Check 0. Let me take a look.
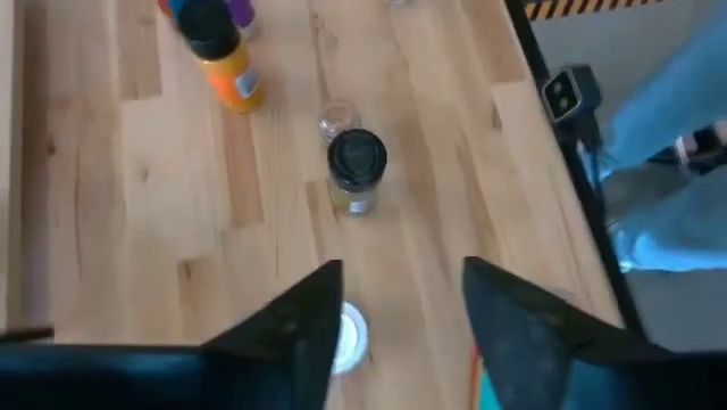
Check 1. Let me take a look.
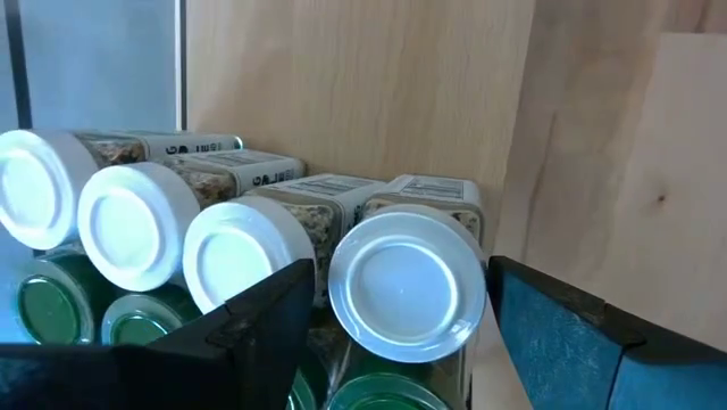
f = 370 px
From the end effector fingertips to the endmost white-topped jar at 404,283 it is 0.5 inches.
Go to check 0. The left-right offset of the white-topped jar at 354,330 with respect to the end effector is 0.9 inches left.
